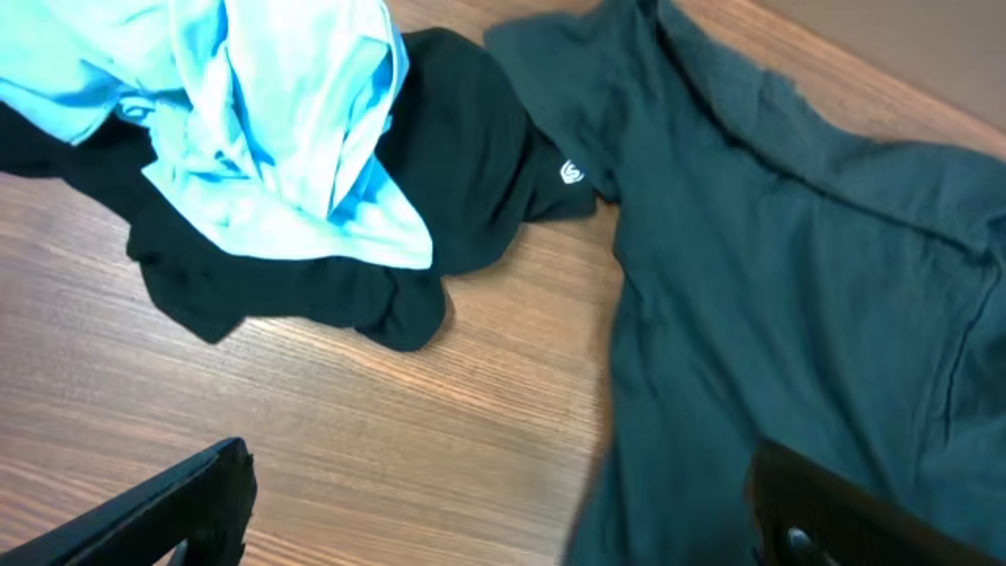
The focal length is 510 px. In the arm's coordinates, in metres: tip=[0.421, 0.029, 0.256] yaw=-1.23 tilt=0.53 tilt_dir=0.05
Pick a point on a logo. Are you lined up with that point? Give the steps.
Logo: at (571, 173)
Where the gripper would land: (436, 350)
Error right in the picture ≈ 0.093 m
Error up in the picture ≈ 0.127 m
Picture right, in the arm's axes = (cos(yaw), sin(yaw)) = (cos(-1.23), sin(-1.23)) = (0.334, -0.942)
Picture up, in the arm's axes = (-sin(yaw), cos(yaw)) = (0.942, 0.334)
Move = error right × picture right + error up × picture up = 0.093 × (0.334, -0.942) + 0.127 × (0.942, 0.334) = (0.151, -0.045) m
New position = tip + move = (0.421, 0.029) + (0.151, -0.045) = (0.572, -0.016) m
Distance to move = √(0.151² + (-0.045)²) = 0.158 m
Lined up (within 0.02 m)? 0.158 ≥ 0.02, so no
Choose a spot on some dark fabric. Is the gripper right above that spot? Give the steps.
Dark fabric: at (469, 159)
Where the gripper would land: (436, 350)
Error right in the picture ≈ 0.017 m
Error up in the picture ≈ 0.127 m
Picture right, in the arm's axes = (cos(yaw), sin(yaw)) = (cos(-1.23), sin(-1.23)) = (0.334, -0.942)
Picture up, in the arm's axes = (-sin(yaw), cos(yaw)) = (0.942, 0.334)
Move = error right × picture right + error up × picture up = 0.017 × (0.334, -0.942) + 0.127 × (0.942, 0.334) = (0.125, 0.026) m
New position = tip + move = (0.421, 0.029) + (0.125, 0.026) = (0.546, 0.055) m
Distance to move = √(0.125² + 0.026²) = 0.128 m
Lined up (within 0.02 m)? 0.128 ≥ 0.02, so no
